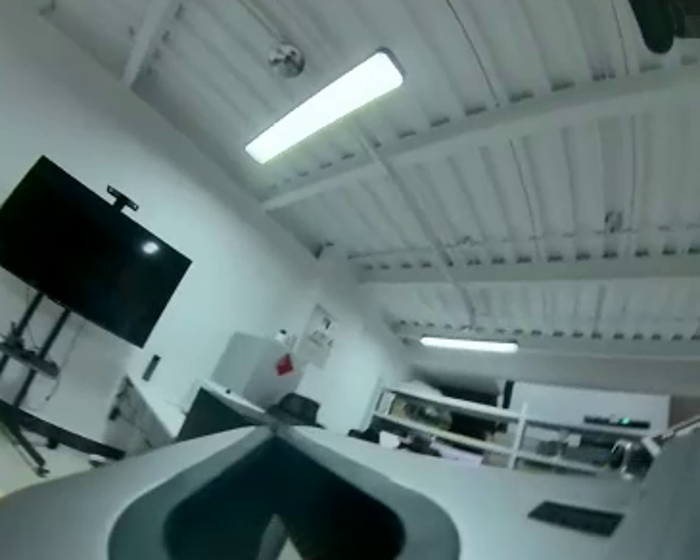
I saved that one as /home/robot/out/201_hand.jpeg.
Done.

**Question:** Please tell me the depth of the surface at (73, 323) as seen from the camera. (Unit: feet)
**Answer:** ~7.4 feet

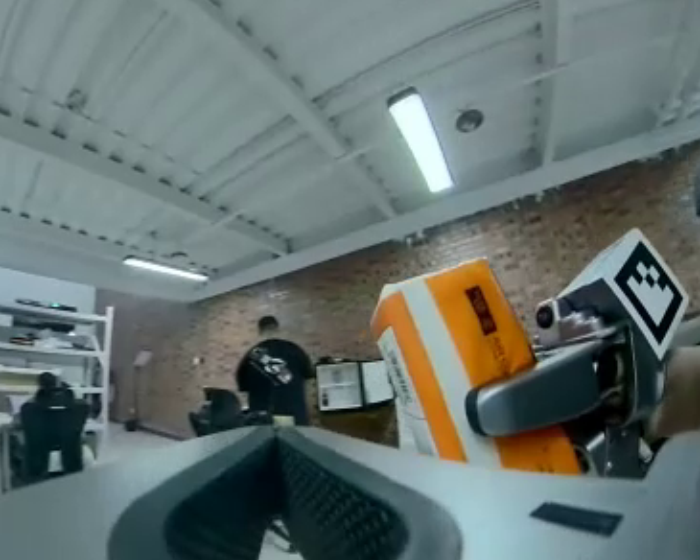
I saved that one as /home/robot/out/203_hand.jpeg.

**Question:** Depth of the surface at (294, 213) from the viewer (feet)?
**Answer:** ~18.0 feet

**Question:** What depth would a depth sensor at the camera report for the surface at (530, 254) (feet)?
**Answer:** ~14.7 feet

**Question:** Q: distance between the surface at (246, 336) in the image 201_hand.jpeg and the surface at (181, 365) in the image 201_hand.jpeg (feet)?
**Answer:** ~3.2 feet

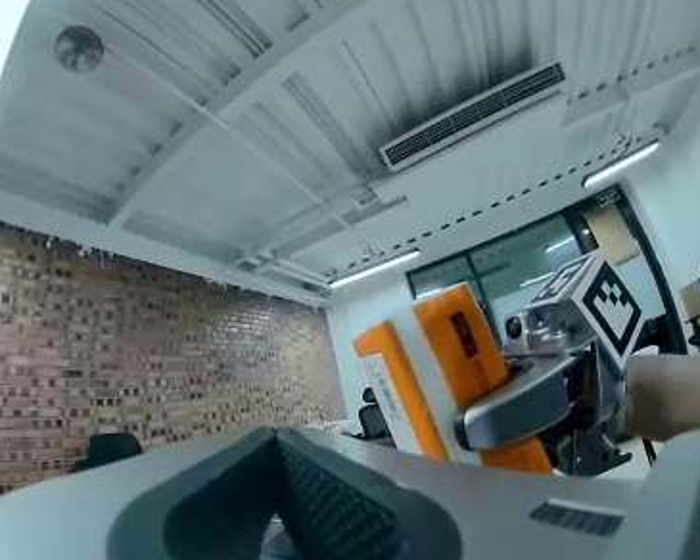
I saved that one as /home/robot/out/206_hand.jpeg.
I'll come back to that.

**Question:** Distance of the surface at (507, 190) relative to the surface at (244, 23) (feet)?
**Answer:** ~18.8 feet

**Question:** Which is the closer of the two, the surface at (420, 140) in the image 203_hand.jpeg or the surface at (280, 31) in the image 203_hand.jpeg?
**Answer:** the surface at (280, 31) in the image 203_hand.jpeg

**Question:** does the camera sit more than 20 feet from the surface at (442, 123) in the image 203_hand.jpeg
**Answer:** nope

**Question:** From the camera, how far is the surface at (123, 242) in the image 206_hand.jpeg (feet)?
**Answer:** ~10.4 feet

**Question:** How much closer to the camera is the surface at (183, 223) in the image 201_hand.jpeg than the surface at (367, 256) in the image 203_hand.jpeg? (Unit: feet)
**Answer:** 7.4 feet

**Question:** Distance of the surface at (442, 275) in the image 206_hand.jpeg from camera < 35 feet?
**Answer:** yep

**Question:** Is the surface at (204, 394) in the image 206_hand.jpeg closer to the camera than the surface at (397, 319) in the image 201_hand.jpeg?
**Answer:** yep

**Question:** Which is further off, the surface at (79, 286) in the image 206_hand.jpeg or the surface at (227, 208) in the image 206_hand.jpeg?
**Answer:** the surface at (227, 208) in the image 206_hand.jpeg

